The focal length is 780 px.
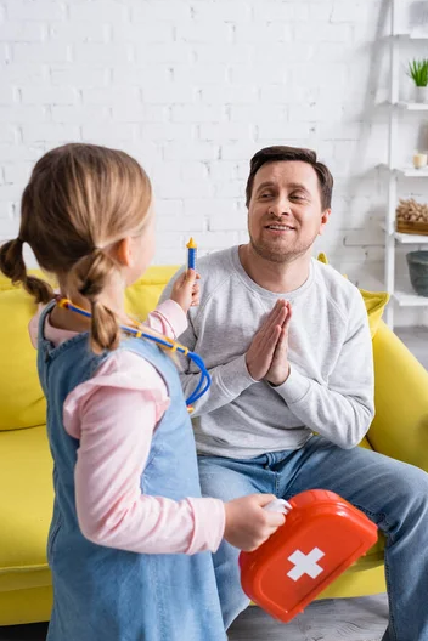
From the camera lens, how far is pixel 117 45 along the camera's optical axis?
10.8 ft

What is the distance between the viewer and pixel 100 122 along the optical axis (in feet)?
11.0

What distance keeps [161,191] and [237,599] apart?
229 centimetres

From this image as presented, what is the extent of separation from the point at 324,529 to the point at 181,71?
2.57 m

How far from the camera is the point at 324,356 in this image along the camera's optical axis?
5.64 feet

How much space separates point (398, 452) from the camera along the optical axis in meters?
1.77

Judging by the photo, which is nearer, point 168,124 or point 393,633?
point 393,633

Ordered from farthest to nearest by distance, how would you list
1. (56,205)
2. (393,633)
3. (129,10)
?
(129,10)
(393,633)
(56,205)

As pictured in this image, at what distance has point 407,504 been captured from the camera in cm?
158

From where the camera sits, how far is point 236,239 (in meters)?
3.55

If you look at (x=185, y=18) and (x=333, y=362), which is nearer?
(x=333, y=362)

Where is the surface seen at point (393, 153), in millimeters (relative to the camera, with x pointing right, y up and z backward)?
(806, 752, -3512)

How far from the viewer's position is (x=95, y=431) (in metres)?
0.91

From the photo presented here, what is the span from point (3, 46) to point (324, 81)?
54.5 inches

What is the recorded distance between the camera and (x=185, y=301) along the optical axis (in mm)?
1378

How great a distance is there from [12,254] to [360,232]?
111 inches

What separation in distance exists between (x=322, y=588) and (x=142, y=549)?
446 mm

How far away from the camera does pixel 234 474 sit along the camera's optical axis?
1613mm

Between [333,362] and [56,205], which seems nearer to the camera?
[56,205]

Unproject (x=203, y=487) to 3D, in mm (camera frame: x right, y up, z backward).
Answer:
(-21, -336, -1567)

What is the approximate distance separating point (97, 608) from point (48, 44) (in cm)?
271

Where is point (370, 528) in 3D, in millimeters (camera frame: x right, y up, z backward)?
(249, -332, -1246)

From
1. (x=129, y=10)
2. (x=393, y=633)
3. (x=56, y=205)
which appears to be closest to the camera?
(x=56, y=205)
